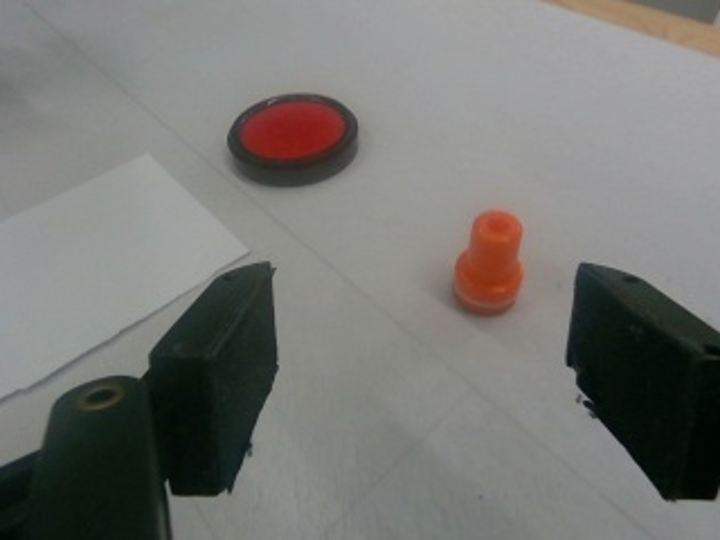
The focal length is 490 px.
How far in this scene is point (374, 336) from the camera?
18.8 cm

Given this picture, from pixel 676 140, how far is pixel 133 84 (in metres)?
0.33

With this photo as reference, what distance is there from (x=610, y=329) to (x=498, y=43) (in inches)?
12.35

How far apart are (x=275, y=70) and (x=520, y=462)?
286mm

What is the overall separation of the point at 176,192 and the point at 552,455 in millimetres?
209

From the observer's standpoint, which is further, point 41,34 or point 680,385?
point 41,34

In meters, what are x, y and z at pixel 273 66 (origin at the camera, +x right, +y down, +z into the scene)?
(-0.059, -0.139, 0.335)

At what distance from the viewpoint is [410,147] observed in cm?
26.6

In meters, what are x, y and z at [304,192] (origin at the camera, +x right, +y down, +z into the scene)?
(-0.027, -0.039, 0.246)

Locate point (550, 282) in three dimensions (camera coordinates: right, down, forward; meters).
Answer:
(0.079, 0.005, 0.199)

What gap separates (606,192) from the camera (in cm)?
23.3

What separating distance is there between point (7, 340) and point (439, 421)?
171 millimetres

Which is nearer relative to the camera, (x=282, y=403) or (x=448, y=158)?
(x=282, y=403)

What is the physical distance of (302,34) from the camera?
1.199 feet

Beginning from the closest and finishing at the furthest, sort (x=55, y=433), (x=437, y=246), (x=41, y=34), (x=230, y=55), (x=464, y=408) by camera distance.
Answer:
1. (x=55, y=433)
2. (x=464, y=408)
3. (x=437, y=246)
4. (x=230, y=55)
5. (x=41, y=34)

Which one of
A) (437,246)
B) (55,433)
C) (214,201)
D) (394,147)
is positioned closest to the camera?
(55,433)

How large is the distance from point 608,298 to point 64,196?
0.863 ft

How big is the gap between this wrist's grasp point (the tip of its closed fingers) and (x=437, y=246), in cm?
10.8

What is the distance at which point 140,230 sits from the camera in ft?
0.77

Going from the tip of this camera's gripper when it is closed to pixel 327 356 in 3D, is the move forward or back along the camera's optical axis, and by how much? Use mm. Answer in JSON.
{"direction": "forward", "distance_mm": 72}

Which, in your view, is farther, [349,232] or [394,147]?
[394,147]

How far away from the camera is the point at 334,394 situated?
0.17m

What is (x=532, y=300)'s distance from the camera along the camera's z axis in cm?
19.4

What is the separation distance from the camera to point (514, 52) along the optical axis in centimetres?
32.9

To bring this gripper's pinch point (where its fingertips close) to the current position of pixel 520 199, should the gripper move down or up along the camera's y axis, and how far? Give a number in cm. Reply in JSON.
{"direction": "up", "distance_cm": 4.1}

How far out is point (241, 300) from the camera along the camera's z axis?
0.275 feet

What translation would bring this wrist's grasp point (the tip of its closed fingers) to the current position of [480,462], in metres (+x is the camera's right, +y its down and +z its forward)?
(0.025, 0.055, 0.042)
